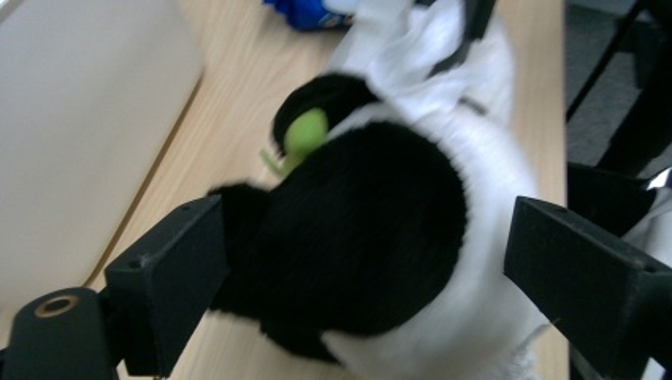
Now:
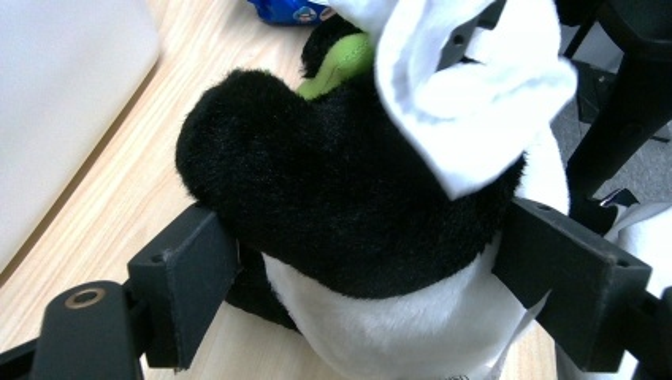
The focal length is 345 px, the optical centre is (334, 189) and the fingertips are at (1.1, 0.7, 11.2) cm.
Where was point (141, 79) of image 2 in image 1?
[188, 95]
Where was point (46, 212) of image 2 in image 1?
[124, 216]
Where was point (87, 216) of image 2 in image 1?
[155, 217]
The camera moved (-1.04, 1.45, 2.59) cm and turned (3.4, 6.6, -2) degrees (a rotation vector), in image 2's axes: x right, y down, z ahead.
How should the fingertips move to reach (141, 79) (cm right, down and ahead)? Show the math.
Match in image 1: (188, 95)
Lens distortion: small
Corrected for the turn = (188, 95) rotated by (-3.4, -6.6, 2) degrees = (144, 106)
Disparity in y = 106 - 79 = 27 px
Pixels from centre = 106 - 189 = -83 px
Depth = (focal length * move down - pixels from centre * move ahead) / disparity = (345 * 1.45 - (-83) * 2.59) / 27 = (500.25 - (-214.97)) / 27 = 715.22 / 27 = 26.5 cm
Right of the camera ≈ -15.0 cm
Down from the camera ≈ -8.5 cm
Offset = (right, down, depth) - fingertips = (-15.0, -8.5, 26.5) - (1.1, 0.7, 11.2) = (-16.1, -9.2, 15.3) cm
Between the fingers? no
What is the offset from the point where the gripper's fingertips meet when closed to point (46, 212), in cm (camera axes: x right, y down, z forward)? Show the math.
Match in image 1: (124, 216)
Lens distortion: small
Corrected for the turn = (124, 216) rotated by (-3.4, -6.6, 2) degrees = (62, 231)
Disparity in y = 231 - 212 = 19 px
Pixels from centre = 231 - 189 = 42 px
Depth = (focal length * move down - pixels from centre * move ahead) / disparity = (345 * 1.45 - 42 * 2.59) / 19 = (500.25 - 108.78) / 19 = 391.47 / 19 = 20.6 cm
Right of the camera ≈ -17.4 cm
Down from the camera ≈ 1.4 cm
Offset = (right, down, depth) - fingertips = (-17.4, 1.4, 20.6) - (1.1, 0.7, 11.2) = (-18.5, 0.7, 9.4) cm
Between the fingers? no
